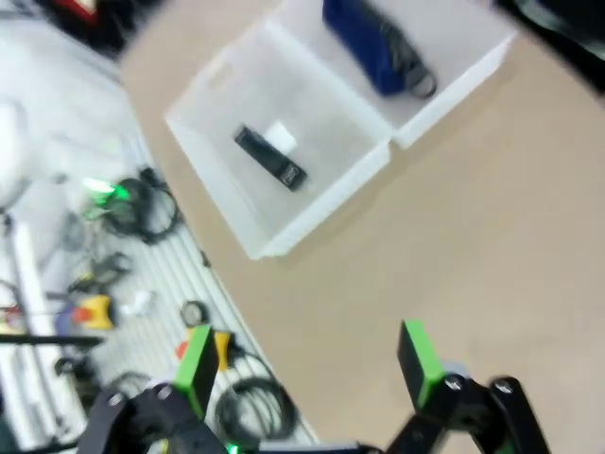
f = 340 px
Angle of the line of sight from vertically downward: 25°
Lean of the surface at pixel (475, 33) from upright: 9°
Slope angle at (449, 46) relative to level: 1°
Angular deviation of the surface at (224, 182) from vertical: 7°
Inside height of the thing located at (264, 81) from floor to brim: 73 mm
